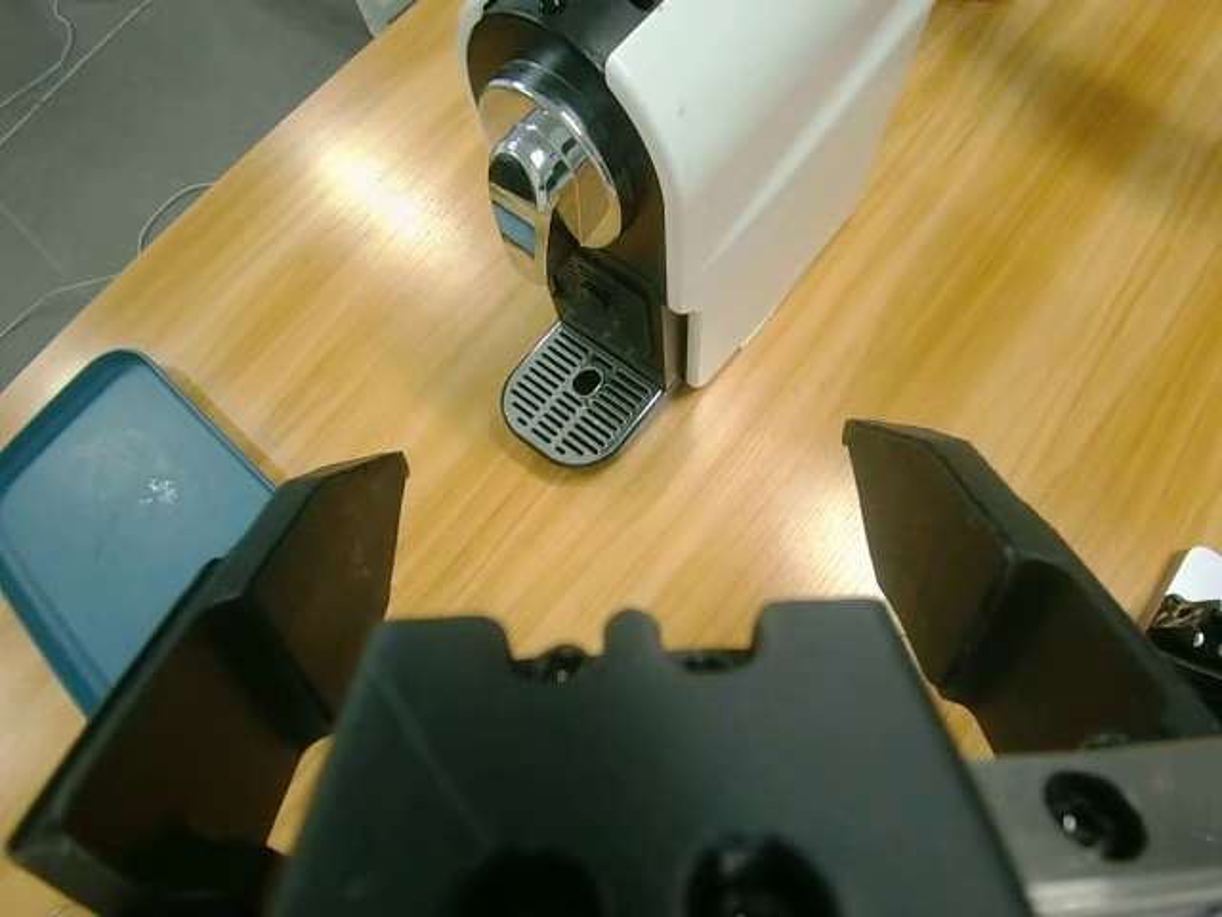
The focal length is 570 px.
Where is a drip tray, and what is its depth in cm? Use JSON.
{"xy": [575, 402], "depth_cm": 34.1}
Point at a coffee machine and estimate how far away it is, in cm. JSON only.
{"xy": [680, 144], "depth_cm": 17.4}
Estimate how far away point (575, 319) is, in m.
0.336
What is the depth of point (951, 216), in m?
0.382
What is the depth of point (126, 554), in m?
0.361
